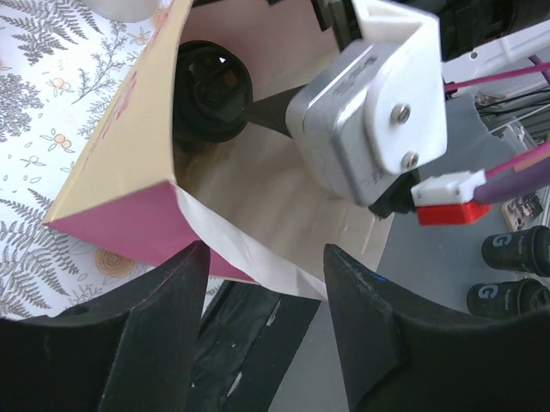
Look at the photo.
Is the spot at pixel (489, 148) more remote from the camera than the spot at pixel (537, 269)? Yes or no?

yes

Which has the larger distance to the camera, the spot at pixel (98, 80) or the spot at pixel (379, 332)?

the spot at pixel (98, 80)

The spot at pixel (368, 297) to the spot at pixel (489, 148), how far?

~775 mm

